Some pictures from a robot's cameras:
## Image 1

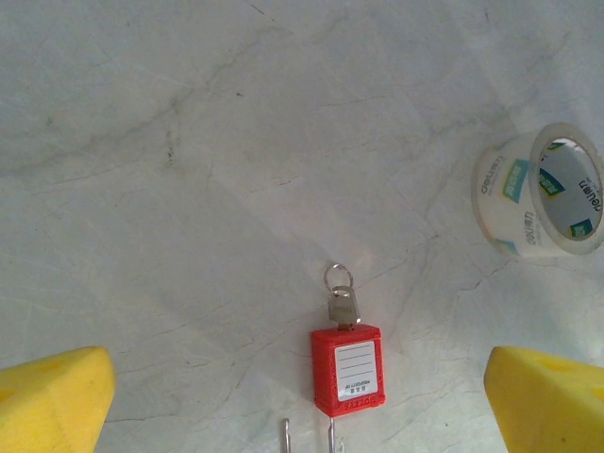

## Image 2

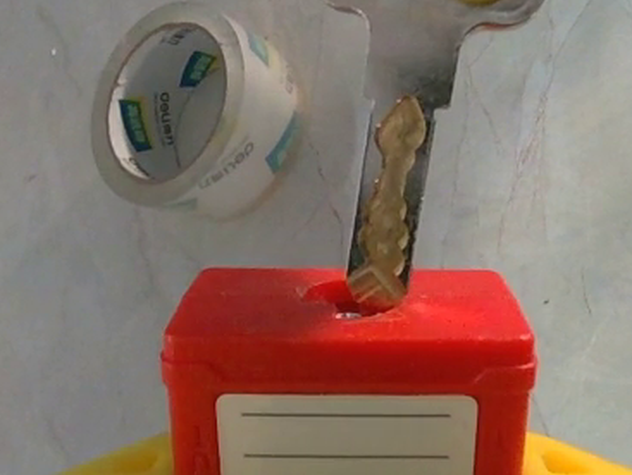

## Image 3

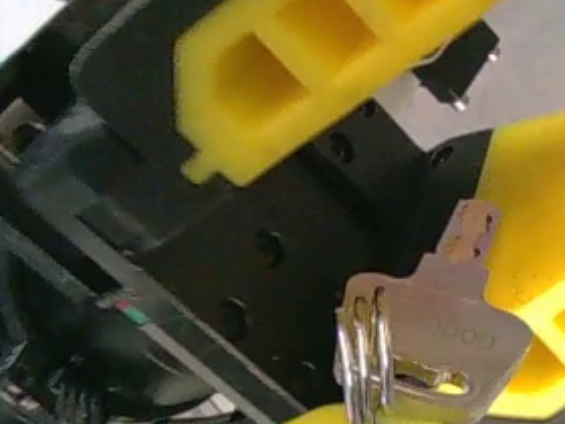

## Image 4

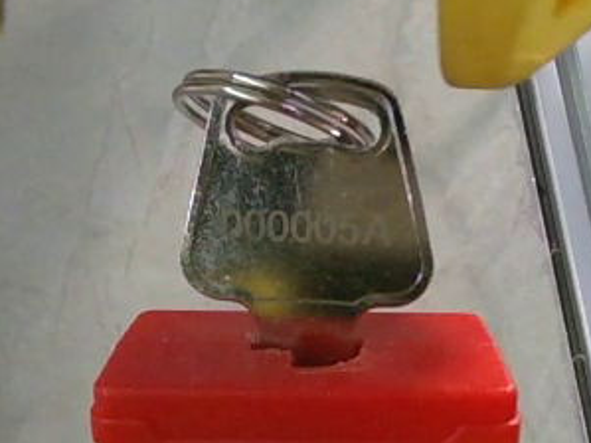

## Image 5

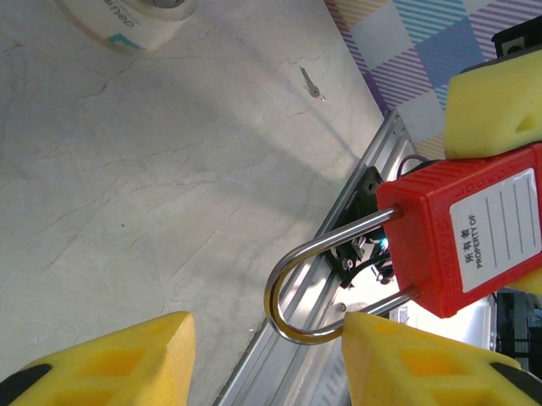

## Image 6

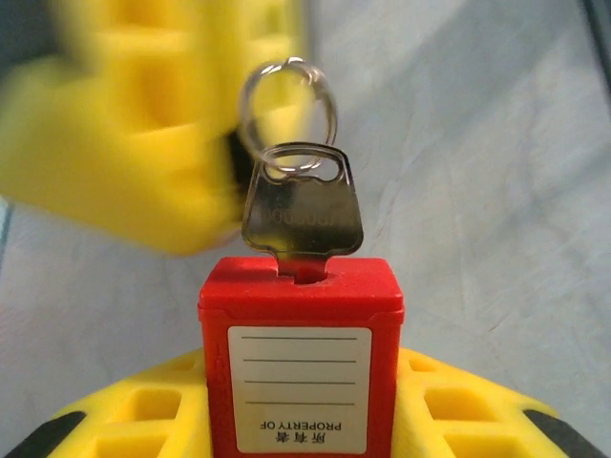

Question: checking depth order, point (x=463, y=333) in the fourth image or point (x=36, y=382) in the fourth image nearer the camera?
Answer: point (x=463, y=333) in the fourth image

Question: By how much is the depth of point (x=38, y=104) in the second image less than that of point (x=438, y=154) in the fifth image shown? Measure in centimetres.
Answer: 21.1 cm

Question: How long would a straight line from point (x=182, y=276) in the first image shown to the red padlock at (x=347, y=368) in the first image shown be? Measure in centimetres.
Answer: 10.6 cm

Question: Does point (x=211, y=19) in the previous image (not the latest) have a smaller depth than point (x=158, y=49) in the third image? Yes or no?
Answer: no

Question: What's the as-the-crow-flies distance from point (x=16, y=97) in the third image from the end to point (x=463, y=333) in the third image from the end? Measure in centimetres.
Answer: 29.3 cm

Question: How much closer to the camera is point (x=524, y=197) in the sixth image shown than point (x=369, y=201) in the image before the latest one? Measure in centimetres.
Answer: 20.9 cm

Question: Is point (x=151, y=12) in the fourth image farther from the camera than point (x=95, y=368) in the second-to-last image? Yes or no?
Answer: yes

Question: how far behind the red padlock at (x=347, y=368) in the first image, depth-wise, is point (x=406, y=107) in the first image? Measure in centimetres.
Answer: 7.0 cm

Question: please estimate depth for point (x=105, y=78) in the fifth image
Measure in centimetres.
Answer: 25.1 cm

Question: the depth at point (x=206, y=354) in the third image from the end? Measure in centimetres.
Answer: 7.4 cm

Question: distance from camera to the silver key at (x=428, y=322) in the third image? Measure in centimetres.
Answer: 12.3 cm

